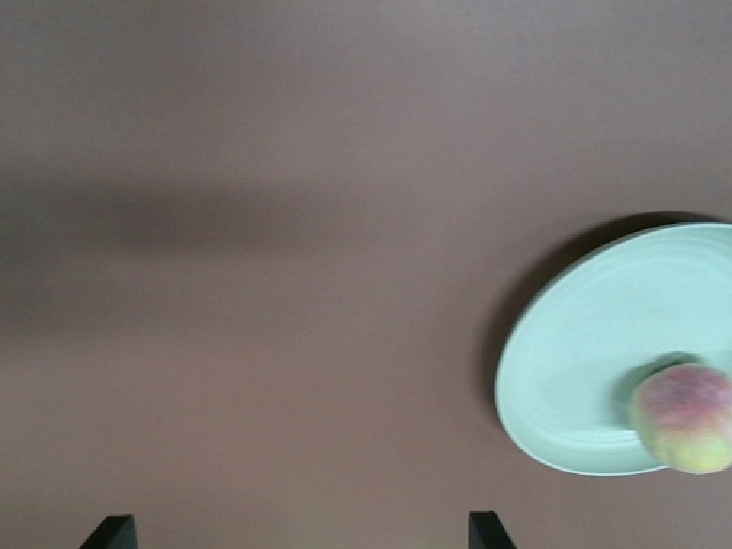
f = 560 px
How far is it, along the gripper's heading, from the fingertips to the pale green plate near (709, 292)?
229 mm
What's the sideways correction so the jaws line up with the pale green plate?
right 270 mm
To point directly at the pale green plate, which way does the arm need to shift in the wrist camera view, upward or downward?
up
